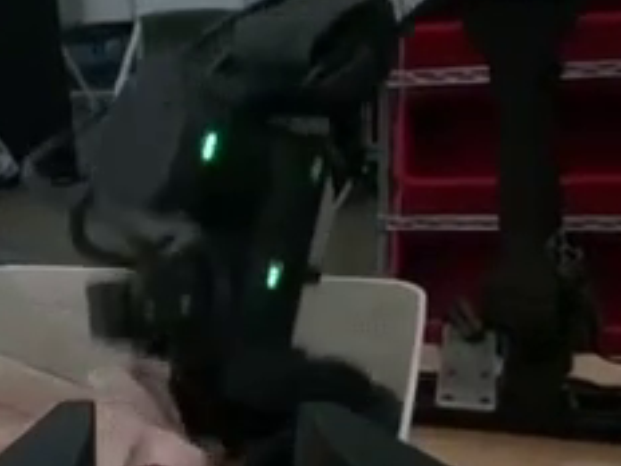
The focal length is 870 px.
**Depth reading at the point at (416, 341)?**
45.2 centimeters

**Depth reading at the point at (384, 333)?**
52.2 centimeters

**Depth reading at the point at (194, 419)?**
39.3 centimeters

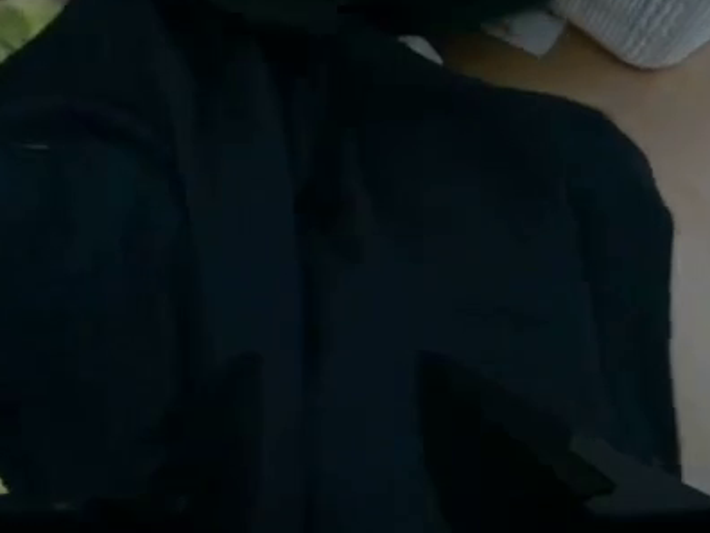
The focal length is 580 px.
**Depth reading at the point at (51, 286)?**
14.3 centimeters

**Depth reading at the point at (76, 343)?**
14.5 centimeters

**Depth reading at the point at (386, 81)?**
24.1 centimeters

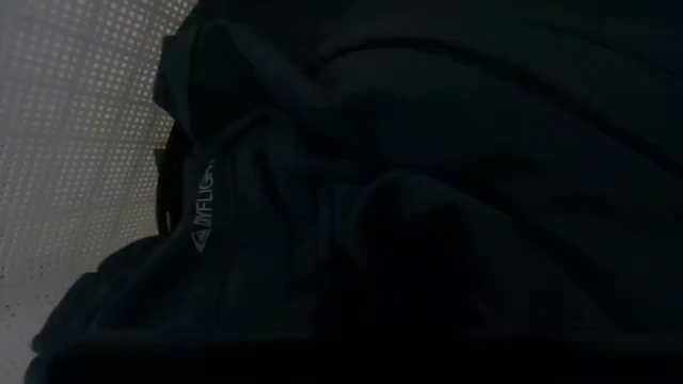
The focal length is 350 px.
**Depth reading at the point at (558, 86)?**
8.7 centimeters

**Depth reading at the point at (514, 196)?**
8.8 centimeters

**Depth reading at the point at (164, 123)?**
19.7 centimeters

